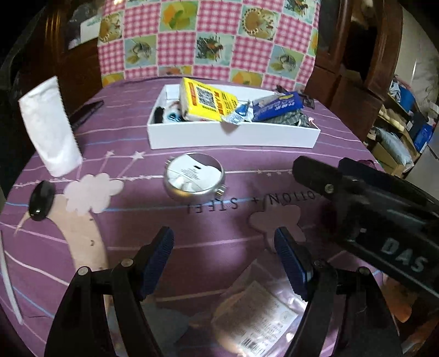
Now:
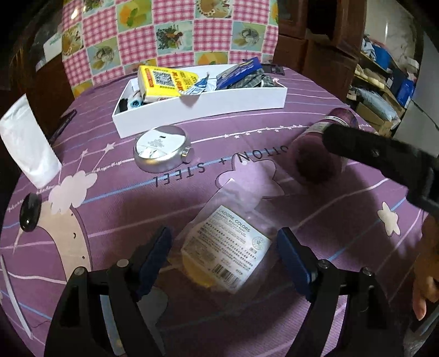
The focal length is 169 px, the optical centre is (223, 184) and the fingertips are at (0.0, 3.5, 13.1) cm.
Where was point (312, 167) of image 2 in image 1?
[335, 221]
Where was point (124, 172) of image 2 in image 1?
[153, 189]
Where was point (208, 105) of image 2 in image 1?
[245, 135]
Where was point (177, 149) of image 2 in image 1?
[212, 187]
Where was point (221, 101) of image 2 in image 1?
[258, 133]
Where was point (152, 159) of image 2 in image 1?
[185, 191]
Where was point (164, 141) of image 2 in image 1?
[199, 173]
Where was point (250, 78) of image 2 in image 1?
[289, 116]
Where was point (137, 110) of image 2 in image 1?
[175, 126]
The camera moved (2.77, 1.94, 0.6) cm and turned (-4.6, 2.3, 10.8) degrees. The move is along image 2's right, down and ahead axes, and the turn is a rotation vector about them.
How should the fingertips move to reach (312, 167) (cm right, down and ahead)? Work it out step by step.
Match in image 1: (335, 221)
Lens distortion: too large to triangulate
Estimated depth ≈ 13.4 cm
Right of the camera ≈ 7.9 cm
Down from the camera ≈ -1.4 cm
From the fingertips = (right, down, depth) − fingertips = (7.9, -1.4, 13.4) − (0.0, 3.5, 13.1) = (7.9, -4.9, 0.3) cm
Would closing now pinch that exact spot? no
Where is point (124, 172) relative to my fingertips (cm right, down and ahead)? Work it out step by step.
Match in image 1: (153, 189)
Lens distortion: too large to triangulate
Estimated depth ≈ 16.1 cm
Right of the camera ≈ -10.8 cm
Down from the camera ≈ -1.3 cm
From the fingertips = (right, down, depth) − fingertips = (-10.8, -1.3, 16.1) − (0.0, 3.5, 13.1) = (-10.8, -4.8, 3.0) cm
Would closing now pinch that exact spot? no
